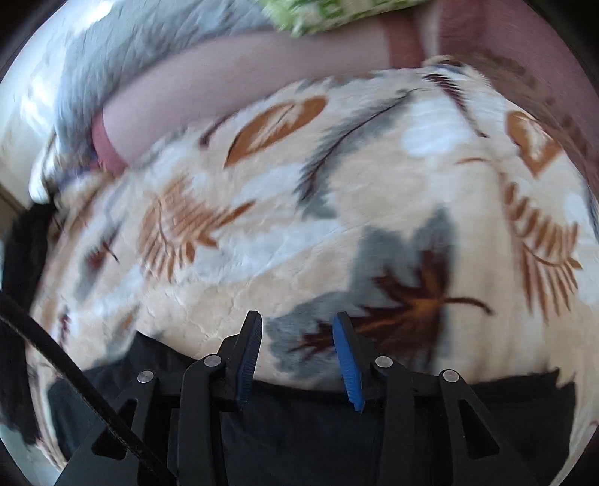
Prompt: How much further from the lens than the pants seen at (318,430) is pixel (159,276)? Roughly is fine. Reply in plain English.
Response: About 9 centimetres further away.

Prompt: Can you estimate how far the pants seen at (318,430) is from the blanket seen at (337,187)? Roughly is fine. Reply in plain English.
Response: 18 centimetres

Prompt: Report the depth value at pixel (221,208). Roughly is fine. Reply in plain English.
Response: Its depth is about 21 centimetres.

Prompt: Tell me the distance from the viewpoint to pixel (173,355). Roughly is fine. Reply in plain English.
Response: It's 15 centimetres away.

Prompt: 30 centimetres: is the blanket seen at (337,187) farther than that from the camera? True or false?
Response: False.

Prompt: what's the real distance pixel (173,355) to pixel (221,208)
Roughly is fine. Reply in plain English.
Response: I'd say 14 centimetres.

